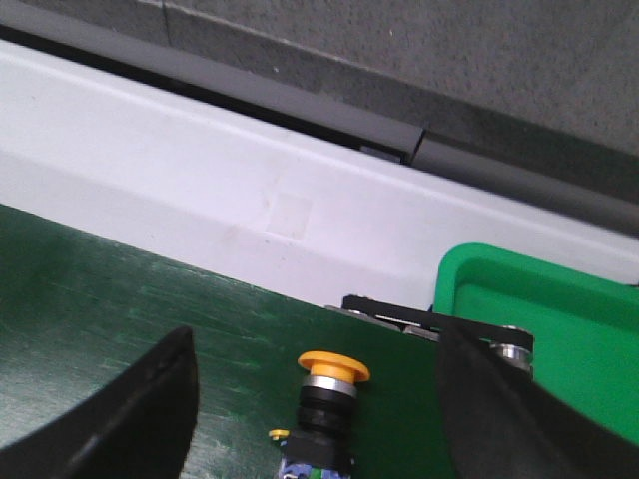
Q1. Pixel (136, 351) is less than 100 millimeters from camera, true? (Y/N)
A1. N

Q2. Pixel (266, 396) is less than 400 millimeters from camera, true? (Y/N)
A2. Y

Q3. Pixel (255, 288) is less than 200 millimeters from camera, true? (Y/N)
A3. N

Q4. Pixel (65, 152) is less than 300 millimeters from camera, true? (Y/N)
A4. N

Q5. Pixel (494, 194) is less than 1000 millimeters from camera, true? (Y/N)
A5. Y

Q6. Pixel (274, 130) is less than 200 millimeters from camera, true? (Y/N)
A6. N

